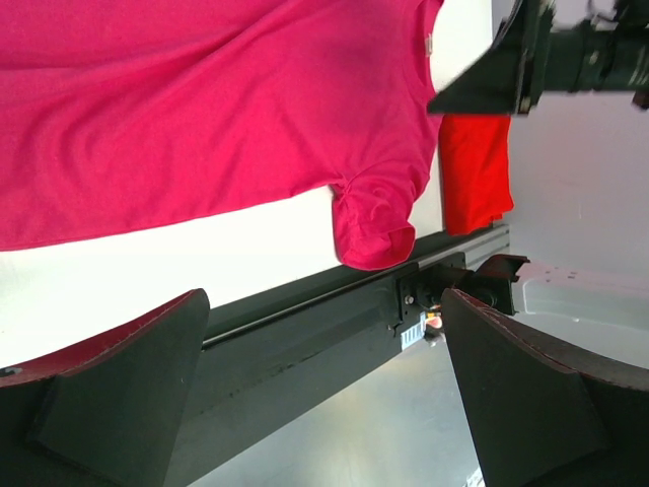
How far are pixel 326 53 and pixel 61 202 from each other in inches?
12.74

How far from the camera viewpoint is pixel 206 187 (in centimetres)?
37.4

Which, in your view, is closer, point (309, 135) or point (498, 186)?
point (309, 135)

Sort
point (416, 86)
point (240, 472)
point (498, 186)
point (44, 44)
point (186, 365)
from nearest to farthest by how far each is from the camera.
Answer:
point (186, 365) < point (44, 44) < point (240, 472) < point (416, 86) < point (498, 186)

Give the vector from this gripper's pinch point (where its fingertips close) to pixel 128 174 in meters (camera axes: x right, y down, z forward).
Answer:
(-0.161, -0.080, 0.175)

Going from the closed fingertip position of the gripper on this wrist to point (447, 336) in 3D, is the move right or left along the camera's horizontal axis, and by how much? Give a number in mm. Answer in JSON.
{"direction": "right", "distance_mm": 45}

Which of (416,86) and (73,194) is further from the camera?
(416,86)

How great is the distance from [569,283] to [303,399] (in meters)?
0.359

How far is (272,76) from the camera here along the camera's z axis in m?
0.413

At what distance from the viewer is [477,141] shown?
0.686m

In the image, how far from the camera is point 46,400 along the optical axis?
2.55 inches

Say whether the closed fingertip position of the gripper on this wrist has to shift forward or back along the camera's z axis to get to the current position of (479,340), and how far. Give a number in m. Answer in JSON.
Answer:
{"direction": "back", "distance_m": 0.037}

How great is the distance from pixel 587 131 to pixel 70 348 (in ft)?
2.845

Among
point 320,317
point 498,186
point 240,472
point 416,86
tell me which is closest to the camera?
point 240,472

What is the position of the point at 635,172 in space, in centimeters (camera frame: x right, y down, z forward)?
(54.1, -13.5, 68.9)

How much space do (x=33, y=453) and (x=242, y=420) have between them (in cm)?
39.1

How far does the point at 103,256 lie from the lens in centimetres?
32.0

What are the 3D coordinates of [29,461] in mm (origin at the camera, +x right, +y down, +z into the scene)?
(-48, 34, 64)

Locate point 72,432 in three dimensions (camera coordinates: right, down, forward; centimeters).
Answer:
(-4.6, 3.3, 7.1)

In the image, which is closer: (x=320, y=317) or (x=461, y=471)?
(x=320, y=317)

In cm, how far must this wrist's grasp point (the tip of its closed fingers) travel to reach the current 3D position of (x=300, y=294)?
33.0

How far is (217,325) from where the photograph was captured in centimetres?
40.1

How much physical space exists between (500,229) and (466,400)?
2.621 ft

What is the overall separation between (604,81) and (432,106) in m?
0.153

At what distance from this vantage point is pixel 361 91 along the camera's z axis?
50.9 cm

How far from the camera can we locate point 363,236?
52.6 cm

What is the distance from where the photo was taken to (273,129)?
420mm
